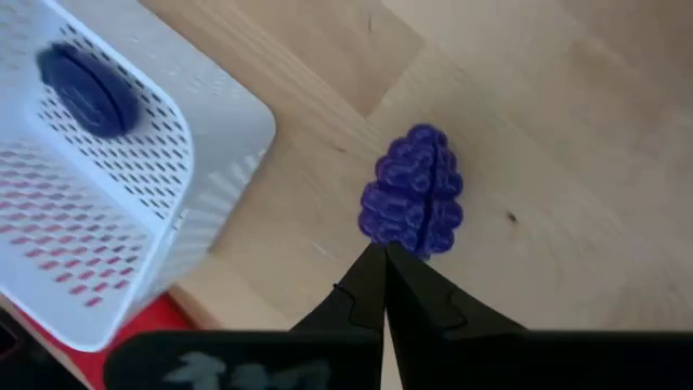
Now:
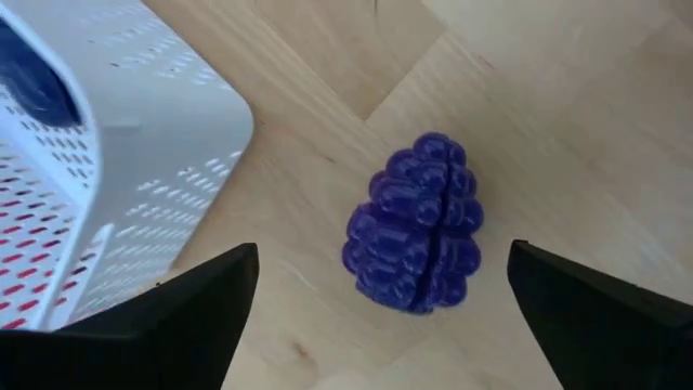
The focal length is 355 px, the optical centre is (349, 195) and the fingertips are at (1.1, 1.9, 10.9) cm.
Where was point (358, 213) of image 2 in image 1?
[369, 189]
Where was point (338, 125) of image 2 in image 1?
[345, 122]
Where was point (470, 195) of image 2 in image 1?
[452, 168]
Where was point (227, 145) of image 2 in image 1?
[257, 144]
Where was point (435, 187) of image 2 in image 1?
[426, 164]
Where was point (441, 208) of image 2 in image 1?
[431, 179]
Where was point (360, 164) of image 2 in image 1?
[365, 151]
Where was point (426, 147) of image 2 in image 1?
[417, 135]
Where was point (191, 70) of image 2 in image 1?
[228, 87]
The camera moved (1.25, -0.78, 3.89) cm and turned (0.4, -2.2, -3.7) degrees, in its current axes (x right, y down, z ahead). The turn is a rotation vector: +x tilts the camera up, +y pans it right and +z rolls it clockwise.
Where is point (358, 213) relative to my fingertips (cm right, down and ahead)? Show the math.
In image 1: (369, 189)
Lens distortion: small
With the camera's turn undone = (369, 189) rotated by (-0.4, 2.2, 3.7) degrees = (383, 193)
Disparity in x = 383 - 358 = 25 px
Pixels from centre = 383 - 349 = 34 px
Depth = (focal length * move right - pixels from centre * move ahead) / disparity = (355 * 1.25 - 34 * 3.89) / 25 = (443.75 - 132.26) / 25 = 311.49 / 25 = 12.5 cm
Right of the camera = (x - centre x) * depth / focal length = (358 - 349) * 12.5 / 355 = 0.3 cm
Down from the camera = (y - centre y) * depth / focal length = (213 - 195) * 12.5 / 355 = 0.6 cm
From the fingertips = (right, down, depth) - fingertips = (0.3, 0.6, 12.5) - (1.1, 1.9, 10.9) = (-0.8, -1.3, 1.6) cm
Is that point where the fingertips would close? no
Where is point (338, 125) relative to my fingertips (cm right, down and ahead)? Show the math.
In image 1: (345, 122)
Lens distortion: small
With the camera's turn undone = (345, 122) rotated by (-0.4, 2.2, 3.7) degrees = (363, 125)
Disparity in x = 363 - 338 = 25 px
Pixels from centre = 363 - 349 = 14 px
Depth = (focal length * move right - pixels from centre * move ahead) / disparity = (355 * 1.25 - 14 * 3.89) / 25 = (443.75 - 54.46) / 25 = 389.29 / 25 = 15.6 cm
Right of the camera = (x - centre x) * depth / focal length = (338 - 349) * 15.6 / 355 = -0.5 cm
Down from the camera = (y - centre y) * depth / focal length = (125 - 195) * 15.6 / 355 = -3.1 cm
From the fingertips = (right, down, depth) - fingertips = (-0.5, -3.1, 15.6) - (1.1, 1.9, 10.9) = (-1.6, -5.0, 4.7) cm
Is that point where the fingertips would close? no
